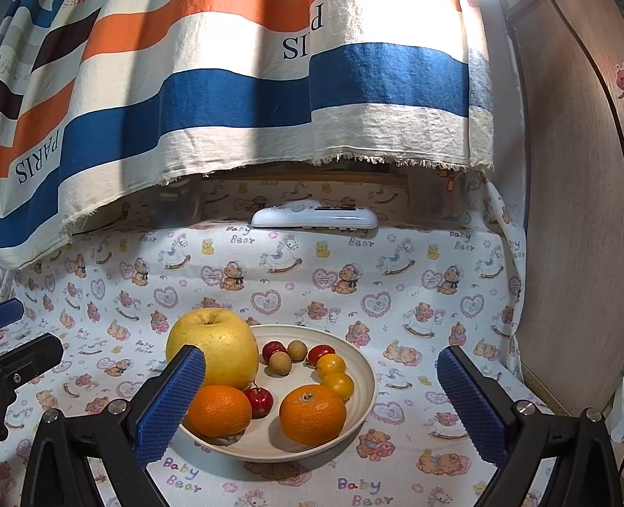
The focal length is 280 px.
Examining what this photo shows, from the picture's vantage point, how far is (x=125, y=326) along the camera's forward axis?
0.334 m

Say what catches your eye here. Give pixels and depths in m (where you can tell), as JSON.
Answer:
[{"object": "cream plate", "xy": [363, 408]}, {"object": "bench", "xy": [413, 287], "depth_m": 0.323}, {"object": "large yellow apple", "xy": [217, 346], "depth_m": 0.201}, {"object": "white remote", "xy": [315, 219], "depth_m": 0.300}, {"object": "striped hanging cloth", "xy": [231, 95], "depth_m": 0.259}]

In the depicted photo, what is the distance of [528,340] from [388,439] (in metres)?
0.229

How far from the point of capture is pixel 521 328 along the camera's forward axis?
279 millimetres

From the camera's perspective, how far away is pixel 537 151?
9.75 inches

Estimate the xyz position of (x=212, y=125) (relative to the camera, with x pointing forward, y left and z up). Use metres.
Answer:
(0.247, 0.100, 0.128)

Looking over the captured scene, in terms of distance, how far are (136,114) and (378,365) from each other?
1.339 ft

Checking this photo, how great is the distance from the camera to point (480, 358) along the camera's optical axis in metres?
0.306

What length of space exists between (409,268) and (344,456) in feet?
0.721

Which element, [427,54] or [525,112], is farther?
[525,112]

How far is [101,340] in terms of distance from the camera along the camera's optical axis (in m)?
0.308

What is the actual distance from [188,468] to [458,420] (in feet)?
0.787

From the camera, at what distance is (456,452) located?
16.7 cm

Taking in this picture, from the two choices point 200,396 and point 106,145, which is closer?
point 200,396

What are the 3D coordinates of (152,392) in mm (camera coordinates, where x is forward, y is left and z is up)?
(68, 50, -42)

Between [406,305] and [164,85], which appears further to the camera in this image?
[406,305]

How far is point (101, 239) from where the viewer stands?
321 millimetres

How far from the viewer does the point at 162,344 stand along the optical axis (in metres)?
0.319
